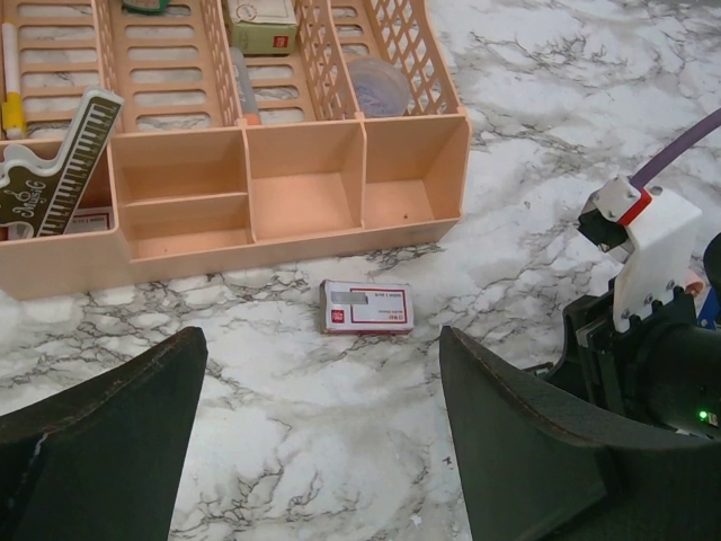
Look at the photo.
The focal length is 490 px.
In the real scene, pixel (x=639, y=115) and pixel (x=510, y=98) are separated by 160 mm, point to point.
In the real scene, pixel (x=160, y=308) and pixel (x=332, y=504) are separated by 180 mm, point to point.
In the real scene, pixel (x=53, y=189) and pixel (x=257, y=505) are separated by 231 mm, point to point.
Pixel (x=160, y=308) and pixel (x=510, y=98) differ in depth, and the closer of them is pixel (x=160, y=308).
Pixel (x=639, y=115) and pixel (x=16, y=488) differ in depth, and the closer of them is pixel (x=16, y=488).
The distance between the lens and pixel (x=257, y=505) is 312 mm.
